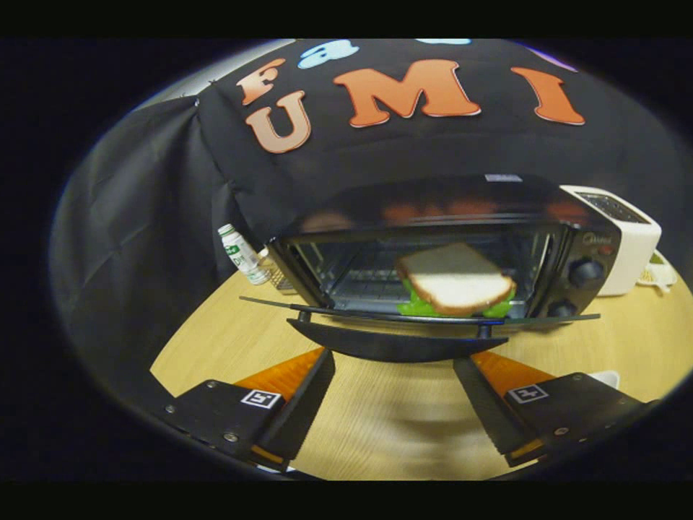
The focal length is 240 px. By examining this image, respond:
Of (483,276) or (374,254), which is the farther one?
(374,254)

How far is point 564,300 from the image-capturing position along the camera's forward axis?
15.5 cm

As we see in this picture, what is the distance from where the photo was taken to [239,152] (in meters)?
0.824

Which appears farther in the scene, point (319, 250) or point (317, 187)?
point (317, 187)

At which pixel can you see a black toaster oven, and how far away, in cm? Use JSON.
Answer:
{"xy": [572, 253], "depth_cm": 12.4}

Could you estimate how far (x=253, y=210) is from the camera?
1.034 meters

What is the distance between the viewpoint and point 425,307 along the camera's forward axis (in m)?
0.243

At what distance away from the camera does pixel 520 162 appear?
448mm

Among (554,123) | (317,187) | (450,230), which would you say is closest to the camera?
(450,230)

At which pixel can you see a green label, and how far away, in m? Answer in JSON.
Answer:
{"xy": [241, 253], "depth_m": 0.525}

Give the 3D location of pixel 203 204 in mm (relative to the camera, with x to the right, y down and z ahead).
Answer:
(-685, -296, 938)

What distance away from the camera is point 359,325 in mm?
348

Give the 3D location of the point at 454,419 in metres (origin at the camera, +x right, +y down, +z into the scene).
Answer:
(0.108, 0.202, 0.182)

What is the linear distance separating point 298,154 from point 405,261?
0.656 metres

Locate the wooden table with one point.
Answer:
[631, 339]

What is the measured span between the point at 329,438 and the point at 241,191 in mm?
1086

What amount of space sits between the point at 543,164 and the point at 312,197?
76.9 centimetres

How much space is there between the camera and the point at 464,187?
268 millimetres

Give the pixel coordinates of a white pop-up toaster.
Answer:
[627, 242]

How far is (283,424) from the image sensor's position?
66 millimetres

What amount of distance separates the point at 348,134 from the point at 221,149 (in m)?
0.634
